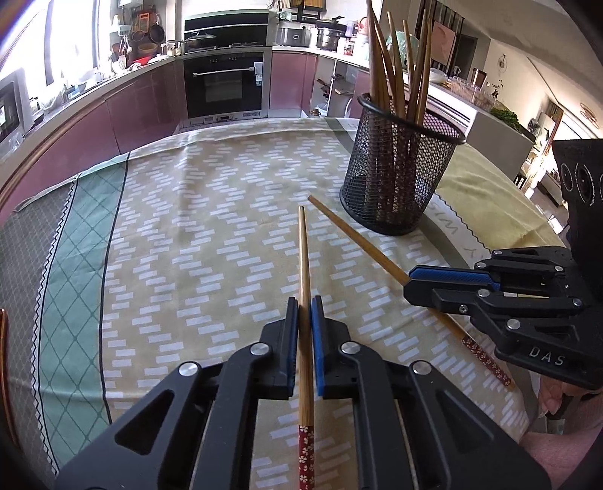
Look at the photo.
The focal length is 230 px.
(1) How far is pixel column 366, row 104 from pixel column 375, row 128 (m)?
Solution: 0.018 m
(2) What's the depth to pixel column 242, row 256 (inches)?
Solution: 6.2 in
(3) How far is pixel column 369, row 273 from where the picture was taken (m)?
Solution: 0.160 m
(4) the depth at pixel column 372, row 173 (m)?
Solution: 0.161 m
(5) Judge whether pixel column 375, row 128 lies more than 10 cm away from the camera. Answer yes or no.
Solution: yes
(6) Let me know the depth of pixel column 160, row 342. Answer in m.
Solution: 0.110 m
